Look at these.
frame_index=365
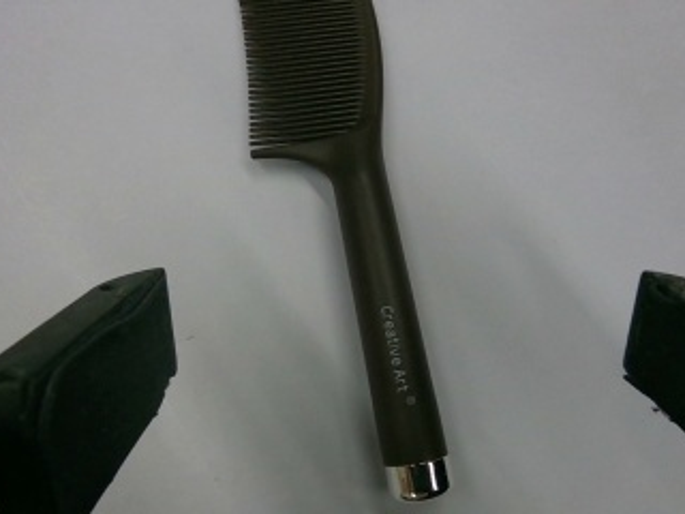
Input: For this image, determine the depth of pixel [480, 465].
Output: roughly 146 millimetres
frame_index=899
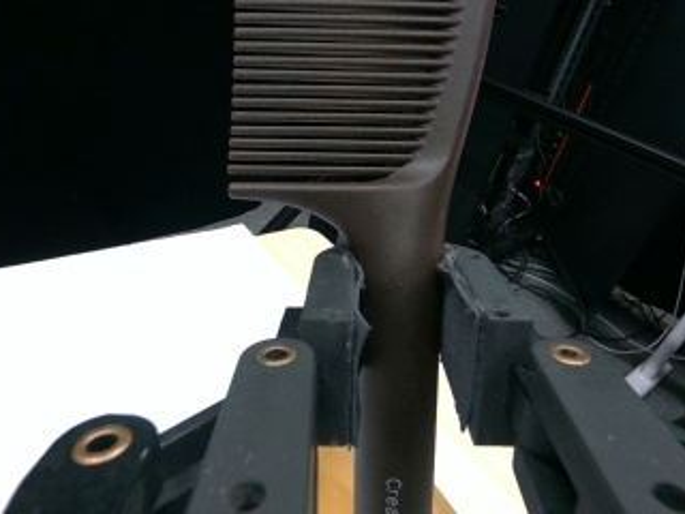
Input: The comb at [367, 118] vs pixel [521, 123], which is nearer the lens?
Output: the comb at [367, 118]
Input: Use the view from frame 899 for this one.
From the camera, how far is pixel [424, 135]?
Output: roughly 81 millimetres
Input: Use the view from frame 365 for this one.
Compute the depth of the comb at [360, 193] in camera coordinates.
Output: roughly 149 millimetres
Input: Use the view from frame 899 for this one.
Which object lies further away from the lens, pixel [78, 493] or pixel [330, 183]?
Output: pixel [330, 183]
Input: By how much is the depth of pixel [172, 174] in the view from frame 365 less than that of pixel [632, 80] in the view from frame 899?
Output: 1264 millimetres
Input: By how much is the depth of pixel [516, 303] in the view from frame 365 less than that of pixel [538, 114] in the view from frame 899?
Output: 767 millimetres
